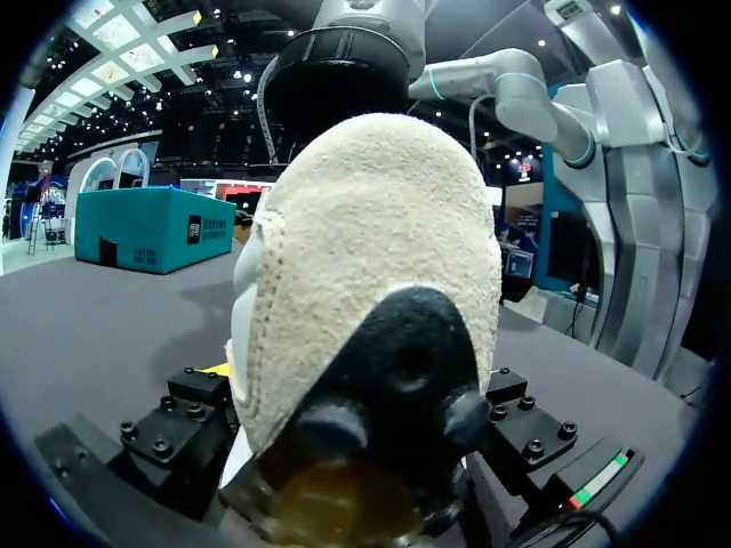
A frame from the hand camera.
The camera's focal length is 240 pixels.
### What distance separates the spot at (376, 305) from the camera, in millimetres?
51 millimetres

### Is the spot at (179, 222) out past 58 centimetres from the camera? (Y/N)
N

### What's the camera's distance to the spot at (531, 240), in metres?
3.896 metres

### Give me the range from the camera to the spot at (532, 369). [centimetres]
16.6 centimetres

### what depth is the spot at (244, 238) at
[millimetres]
2848 millimetres

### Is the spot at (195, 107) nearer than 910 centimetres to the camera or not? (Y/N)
Y

